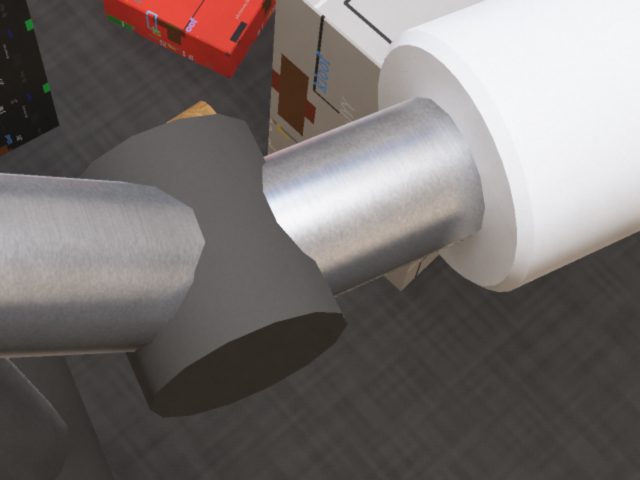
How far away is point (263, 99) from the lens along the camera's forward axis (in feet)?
2.149

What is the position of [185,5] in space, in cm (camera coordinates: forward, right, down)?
(64.4, -6.9, -12.0)

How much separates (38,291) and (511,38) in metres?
0.133

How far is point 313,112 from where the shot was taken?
549mm

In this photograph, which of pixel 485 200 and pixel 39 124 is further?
pixel 39 124

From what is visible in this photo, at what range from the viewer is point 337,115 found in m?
0.532

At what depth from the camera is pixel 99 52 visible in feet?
2.165

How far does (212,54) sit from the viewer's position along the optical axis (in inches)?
25.37

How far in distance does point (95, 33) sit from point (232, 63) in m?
0.078

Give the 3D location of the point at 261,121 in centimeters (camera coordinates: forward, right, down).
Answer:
(65.0, -3.0, -6.1)

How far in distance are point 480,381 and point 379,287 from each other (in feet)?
0.219

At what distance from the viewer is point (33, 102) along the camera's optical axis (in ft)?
1.995

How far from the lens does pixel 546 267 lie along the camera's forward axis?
12.78 inches

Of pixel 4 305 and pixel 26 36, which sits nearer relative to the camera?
pixel 4 305

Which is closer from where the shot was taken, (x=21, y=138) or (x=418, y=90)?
(x=418, y=90)

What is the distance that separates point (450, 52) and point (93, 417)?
13.03 inches

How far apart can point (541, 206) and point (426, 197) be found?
28mm

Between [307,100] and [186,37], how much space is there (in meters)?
0.124

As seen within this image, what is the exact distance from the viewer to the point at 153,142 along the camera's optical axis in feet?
0.980

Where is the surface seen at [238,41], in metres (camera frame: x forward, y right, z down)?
(0.639, -0.041, -0.101)

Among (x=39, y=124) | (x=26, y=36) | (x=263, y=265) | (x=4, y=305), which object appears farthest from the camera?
(x=39, y=124)

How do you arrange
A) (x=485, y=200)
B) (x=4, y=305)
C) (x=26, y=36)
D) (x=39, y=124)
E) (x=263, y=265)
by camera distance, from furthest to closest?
1. (x=39, y=124)
2. (x=26, y=36)
3. (x=485, y=200)
4. (x=263, y=265)
5. (x=4, y=305)

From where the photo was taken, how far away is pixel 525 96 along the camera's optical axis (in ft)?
0.997
